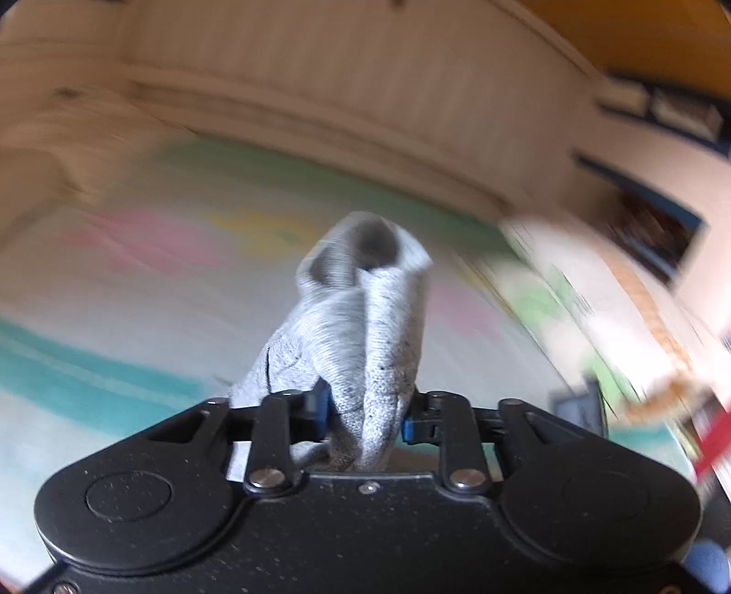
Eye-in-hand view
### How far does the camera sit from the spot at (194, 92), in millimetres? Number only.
1052

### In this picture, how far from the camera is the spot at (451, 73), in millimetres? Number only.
1138

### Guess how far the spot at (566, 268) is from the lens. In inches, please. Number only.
28

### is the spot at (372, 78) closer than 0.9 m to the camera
no

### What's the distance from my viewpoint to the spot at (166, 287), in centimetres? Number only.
48

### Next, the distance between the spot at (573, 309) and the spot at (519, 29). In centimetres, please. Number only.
127

